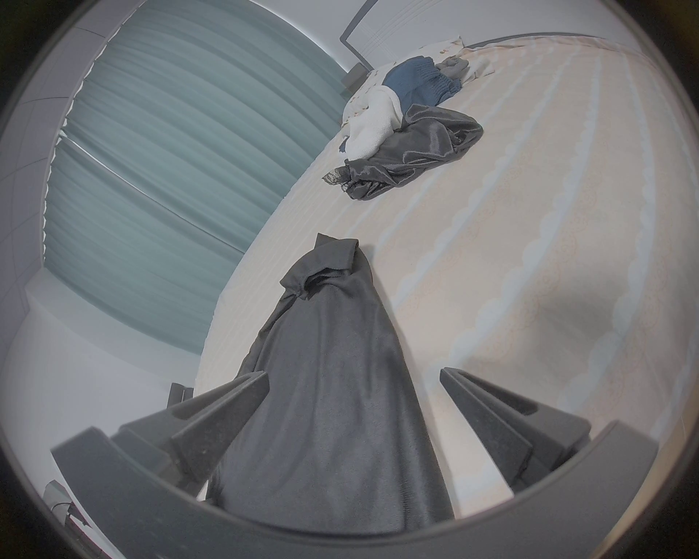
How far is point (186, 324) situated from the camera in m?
1.708

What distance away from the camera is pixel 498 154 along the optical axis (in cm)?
15.2

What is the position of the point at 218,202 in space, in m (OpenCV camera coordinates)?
(-1.035, -0.610, 1.251)

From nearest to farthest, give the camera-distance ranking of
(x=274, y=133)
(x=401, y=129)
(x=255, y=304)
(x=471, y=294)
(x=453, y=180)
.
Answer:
1. (x=471, y=294)
2. (x=453, y=180)
3. (x=401, y=129)
4. (x=255, y=304)
5. (x=274, y=133)

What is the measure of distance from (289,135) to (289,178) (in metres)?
0.329

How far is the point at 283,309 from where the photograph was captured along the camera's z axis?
0.311 m

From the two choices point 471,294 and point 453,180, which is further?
point 453,180

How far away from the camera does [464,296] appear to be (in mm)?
131

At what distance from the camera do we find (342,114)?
1.195m

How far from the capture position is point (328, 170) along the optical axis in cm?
61.4

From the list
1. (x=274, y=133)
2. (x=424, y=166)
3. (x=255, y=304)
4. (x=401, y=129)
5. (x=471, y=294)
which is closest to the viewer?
(x=471, y=294)

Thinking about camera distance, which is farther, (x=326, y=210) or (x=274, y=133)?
(x=274, y=133)

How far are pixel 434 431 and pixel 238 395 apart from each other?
0.402 feet

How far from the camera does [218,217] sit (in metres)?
1.311

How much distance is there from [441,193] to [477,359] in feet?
0.581

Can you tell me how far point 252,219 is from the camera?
4.682 feet

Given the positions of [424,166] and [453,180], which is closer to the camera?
[453,180]

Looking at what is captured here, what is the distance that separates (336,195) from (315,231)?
10.5cm

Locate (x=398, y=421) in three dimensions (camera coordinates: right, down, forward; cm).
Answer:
(3.6, 10.2, 11.4)

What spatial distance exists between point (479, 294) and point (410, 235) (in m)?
0.103

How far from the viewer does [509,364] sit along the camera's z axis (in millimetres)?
89

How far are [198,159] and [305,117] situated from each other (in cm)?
86.0

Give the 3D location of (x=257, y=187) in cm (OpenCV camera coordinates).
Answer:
(-71.8, -72.0, 130.4)
